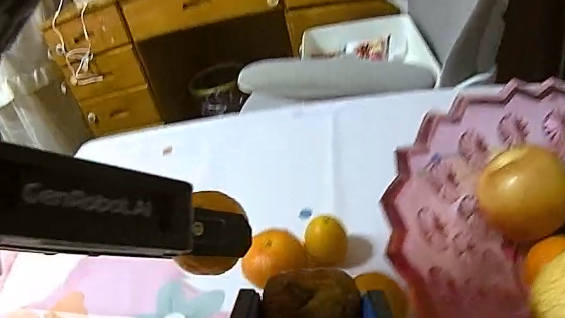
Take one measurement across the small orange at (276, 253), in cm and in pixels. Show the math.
Real size ~ 4.4 cm
Edge pixels: (242, 269), (301, 242)
Size in pixels = sqrt((301 - 242)**2 + (269 - 242)**2) = 65 px
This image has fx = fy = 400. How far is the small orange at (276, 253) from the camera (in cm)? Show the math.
Distance from the camera = focal length * real size / size in pixels = 400 * 4.4 / 65 = 27.1 cm
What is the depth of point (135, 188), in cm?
8.5
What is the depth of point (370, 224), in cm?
30.7
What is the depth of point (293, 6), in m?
1.027
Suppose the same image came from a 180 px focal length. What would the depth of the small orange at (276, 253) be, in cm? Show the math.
Distance from the camera = focal length * real size / size in pixels = 180 * 4.4 / 65 = 12.2 cm
